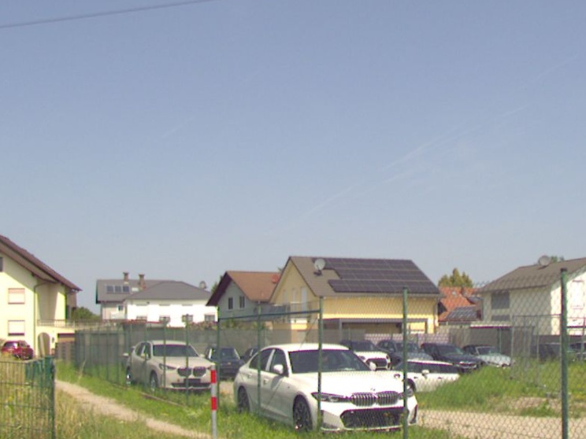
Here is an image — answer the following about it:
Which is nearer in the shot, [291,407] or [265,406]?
[291,407]

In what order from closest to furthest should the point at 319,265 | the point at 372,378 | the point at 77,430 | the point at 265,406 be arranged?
1. the point at 77,430
2. the point at 372,378
3. the point at 265,406
4. the point at 319,265

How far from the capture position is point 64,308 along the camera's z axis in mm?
74604

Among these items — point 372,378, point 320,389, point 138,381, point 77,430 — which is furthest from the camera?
point 138,381

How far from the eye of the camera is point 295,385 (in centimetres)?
1204

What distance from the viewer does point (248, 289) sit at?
7865cm

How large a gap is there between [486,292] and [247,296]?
2322cm

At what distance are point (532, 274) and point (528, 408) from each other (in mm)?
49949

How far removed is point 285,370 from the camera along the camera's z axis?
12.7 meters

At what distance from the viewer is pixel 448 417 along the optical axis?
55.0 feet

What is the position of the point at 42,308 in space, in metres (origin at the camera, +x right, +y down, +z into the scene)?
(-23.09, 8.04, 72.47)

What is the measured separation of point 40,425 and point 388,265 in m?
51.4

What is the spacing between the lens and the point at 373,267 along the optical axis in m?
56.6

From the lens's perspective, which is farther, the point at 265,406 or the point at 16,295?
the point at 16,295

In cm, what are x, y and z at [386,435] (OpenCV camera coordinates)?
(137, 308, 1123)

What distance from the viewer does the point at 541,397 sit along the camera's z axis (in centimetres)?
1867

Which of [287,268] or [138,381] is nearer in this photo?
[138,381]

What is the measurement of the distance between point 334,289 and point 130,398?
31.3 metres

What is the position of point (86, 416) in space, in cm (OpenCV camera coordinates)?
(-261, 241, 974)

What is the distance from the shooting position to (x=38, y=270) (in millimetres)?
73731

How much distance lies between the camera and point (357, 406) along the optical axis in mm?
11317

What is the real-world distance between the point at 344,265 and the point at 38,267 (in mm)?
34562

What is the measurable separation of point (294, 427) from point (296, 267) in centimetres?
4352
